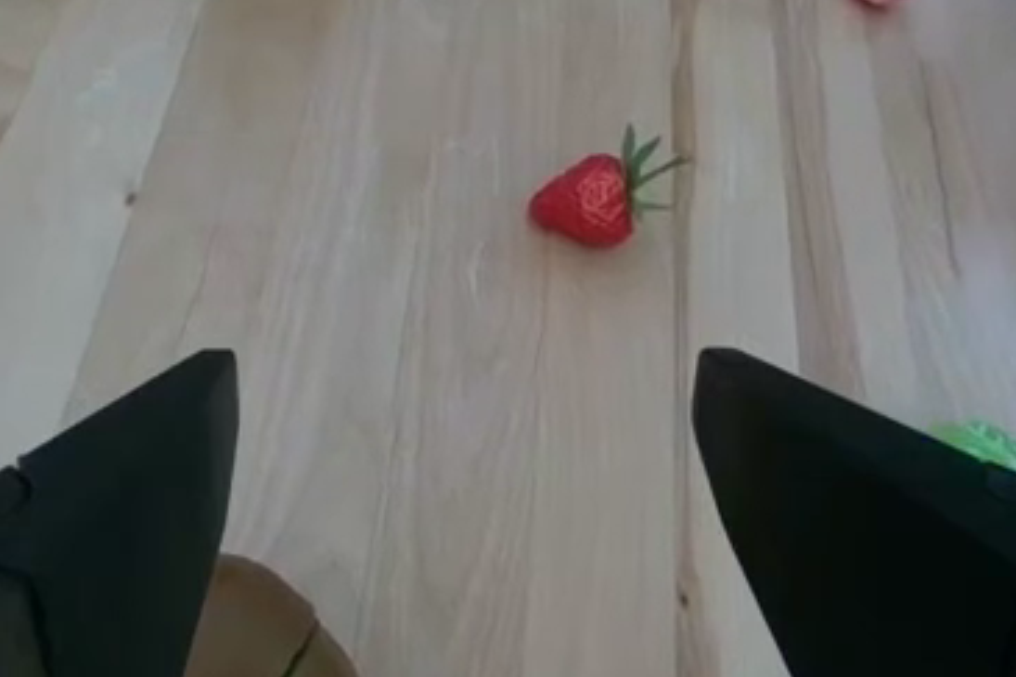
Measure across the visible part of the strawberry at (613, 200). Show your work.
Real span ≈ 2.9 cm
Edges: (586, 160), (634, 231)
Span in the image = √((634 - 586)² + (231 - 160)²) = 86 px
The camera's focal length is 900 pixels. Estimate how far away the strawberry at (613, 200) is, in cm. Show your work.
Depth = focal length × real span / span in the image = 900 × 2.9 / 86 = 30.3 cm
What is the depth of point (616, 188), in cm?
29.9
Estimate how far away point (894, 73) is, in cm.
39.4
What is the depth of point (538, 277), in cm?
31.0
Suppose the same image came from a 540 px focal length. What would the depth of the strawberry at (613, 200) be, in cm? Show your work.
Depth = focal length × real span / span in the image = 540 × 2.9 / 86 = 18.2 cm
